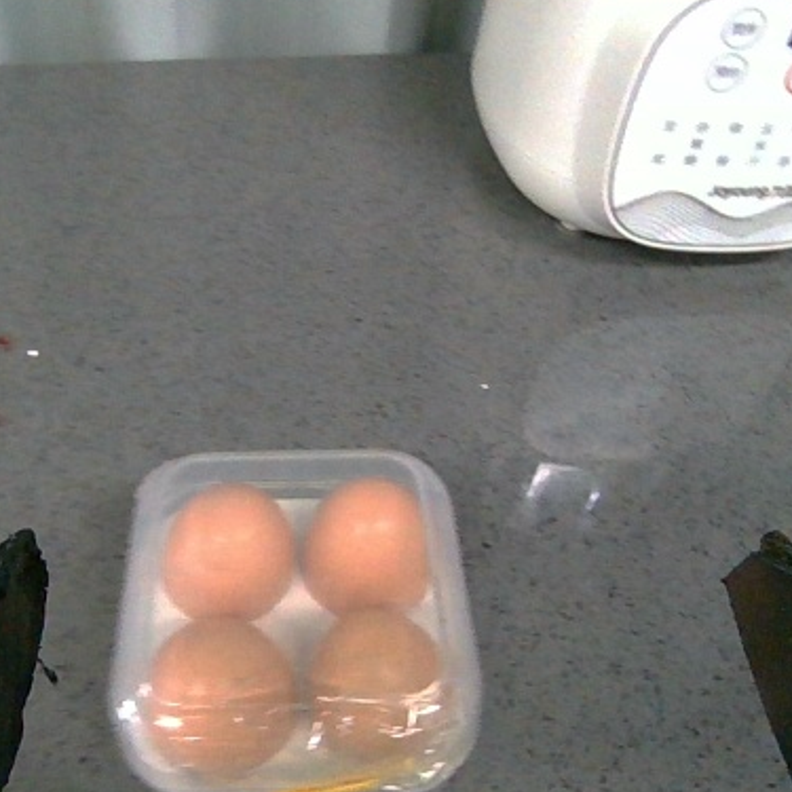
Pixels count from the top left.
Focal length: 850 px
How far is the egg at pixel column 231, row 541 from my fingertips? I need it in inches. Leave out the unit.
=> 5.8
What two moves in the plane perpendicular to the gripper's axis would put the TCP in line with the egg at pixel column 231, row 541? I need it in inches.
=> left 1.2, down 3.6
